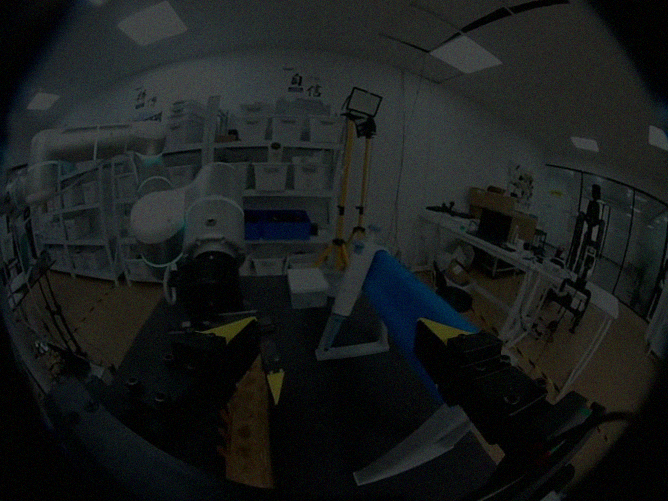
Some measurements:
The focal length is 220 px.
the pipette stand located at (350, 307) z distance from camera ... 0.33 m
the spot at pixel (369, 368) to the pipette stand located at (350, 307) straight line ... 0.19 m
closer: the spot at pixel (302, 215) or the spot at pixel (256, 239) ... The spot at pixel (256, 239)
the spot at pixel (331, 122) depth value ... 1.66 m
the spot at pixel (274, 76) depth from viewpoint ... 1.81 m
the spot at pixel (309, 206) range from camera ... 2.40 m
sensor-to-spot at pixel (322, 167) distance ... 1.75 m
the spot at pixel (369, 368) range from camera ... 0.40 m
